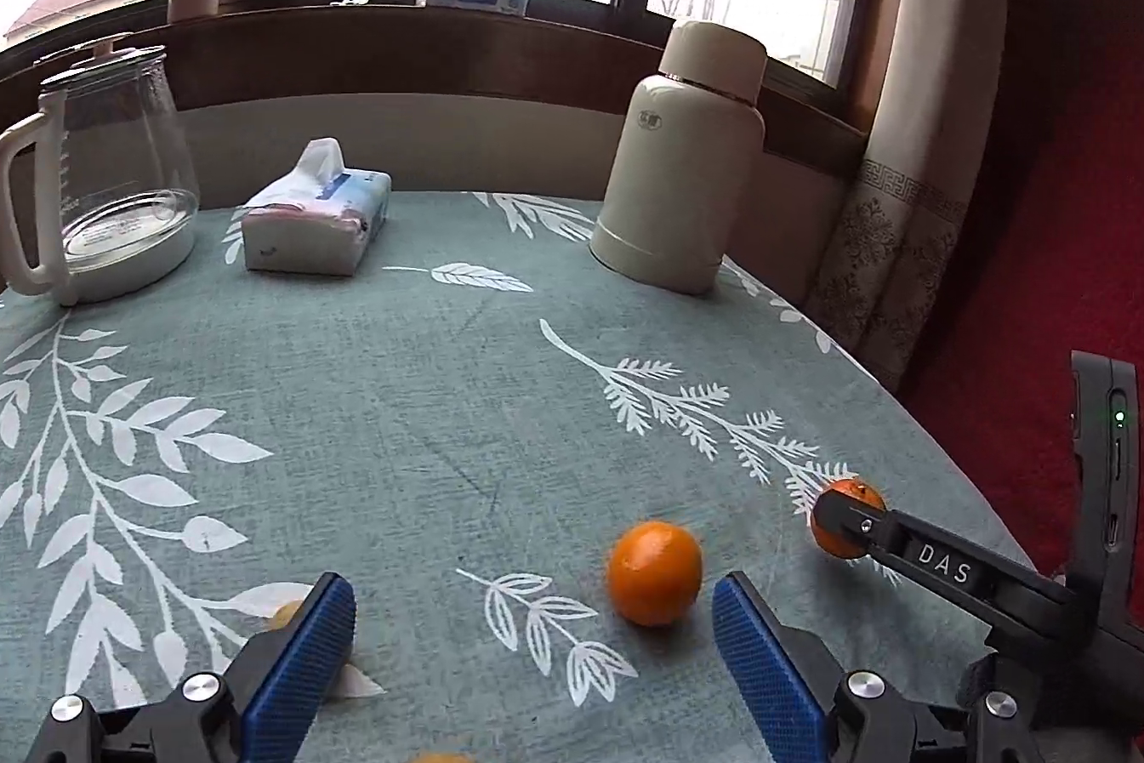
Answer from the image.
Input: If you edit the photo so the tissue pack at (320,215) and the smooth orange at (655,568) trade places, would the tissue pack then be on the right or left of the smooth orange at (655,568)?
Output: right
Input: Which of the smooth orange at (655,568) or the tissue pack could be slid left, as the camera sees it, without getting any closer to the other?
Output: the tissue pack
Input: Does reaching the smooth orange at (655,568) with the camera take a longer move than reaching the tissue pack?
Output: no
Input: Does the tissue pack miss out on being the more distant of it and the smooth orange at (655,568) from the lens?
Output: no
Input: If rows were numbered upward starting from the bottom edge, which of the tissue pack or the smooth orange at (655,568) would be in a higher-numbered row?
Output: the tissue pack
